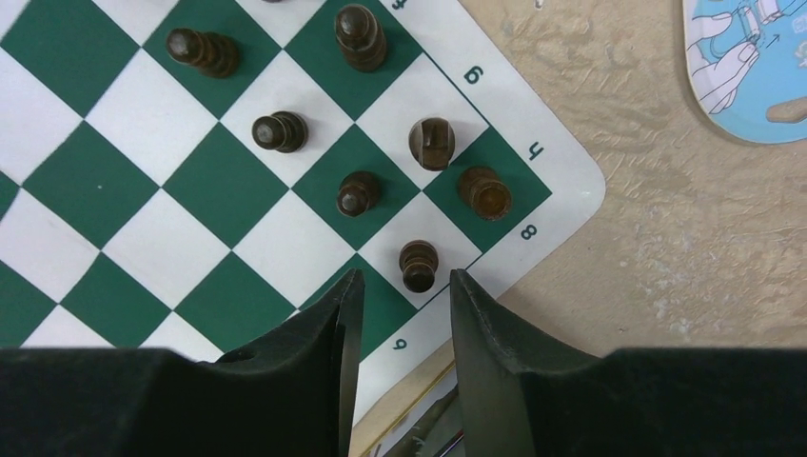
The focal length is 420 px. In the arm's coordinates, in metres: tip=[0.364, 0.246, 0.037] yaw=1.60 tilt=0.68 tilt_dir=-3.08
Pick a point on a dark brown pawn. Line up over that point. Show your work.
Dark brown pawn: pixel (360, 32)
Spot straight below the gripper: (406, 276)
Error right in the picture: about -0.012 m
Error up in the picture: about 0.077 m
Picture right, in the arm's axes = (cos(yaw), sin(yaw)) = (cos(1.60), sin(1.60)) = (-0.029, 1.000)
Picture up, in the arm's axes = (-sin(yaw), cos(yaw)) = (-1.000, -0.029)
Move = error right * picture right + error up * picture up = -0.012 * (-0.029, 1.000) + 0.077 * (-1.000, -0.029) = (-0.077, -0.014) m
Goal = tip + move = (0.364, 0.246) + (-0.077, -0.014) = (0.287, 0.232) m
Distance to move = sqrt((-0.077)^2 + (-0.014)^2) = 0.078 m
Lined up before moving (within 0.02 m)? 0.078 >= 0.02, so no
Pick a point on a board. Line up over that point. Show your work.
Board: pixel (177, 238)
Spot straight below the gripper: (406, 276)
Error right in the picture: about -0.095 m
Error up in the picture: about 0.010 m
Picture right, in the arm's axes = (cos(yaw), sin(yaw)) = (cos(1.60), sin(1.60)) = (-0.029, 1.000)
Picture up, in the arm's axes = (-sin(yaw), cos(yaw)) = (-1.000, -0.029)
Move = error right * picture right + error up * picture up = -0.095 * (-0.029, 1.000) + 0.010 * (-1.000, -0.029) = (-0.007, -0.095) m
Goal = tip + move = (0.364, 0.246) + (-0.007, -0.095) = (0.357, 0.151) m
Distance to move = sqrt((-0.007)^2 + (-0.095)^2) = 0.095 m
Lined up before moving (within 0.02 m)? 0.095 >= 0.02, so no
